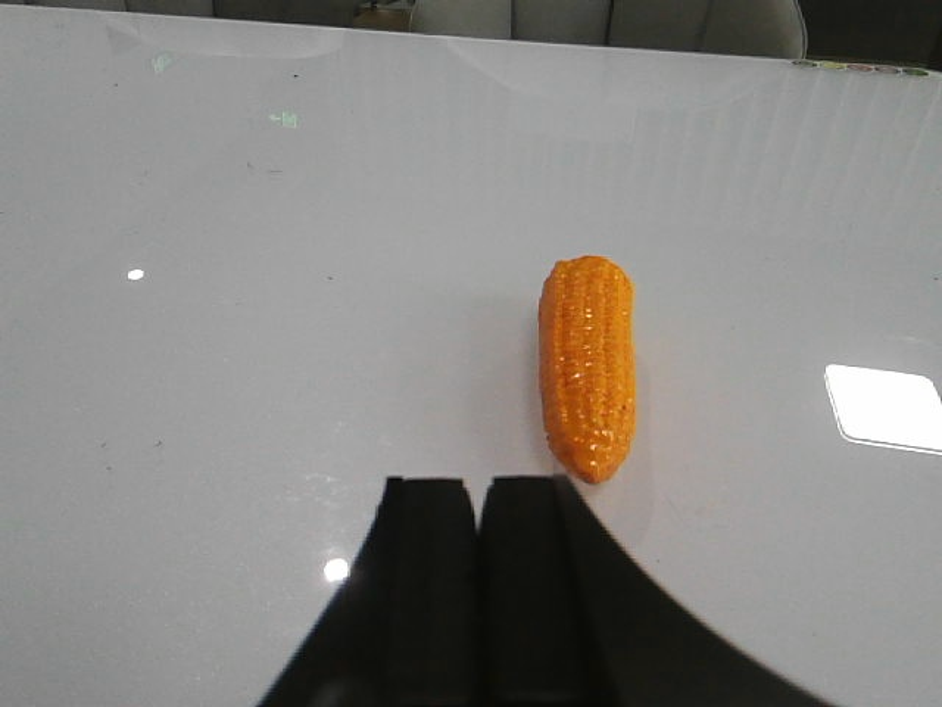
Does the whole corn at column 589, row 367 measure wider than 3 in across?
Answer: no
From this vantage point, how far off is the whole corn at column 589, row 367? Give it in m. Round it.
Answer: The whole corn at column 589, row 367 sits about 0.31 m away.
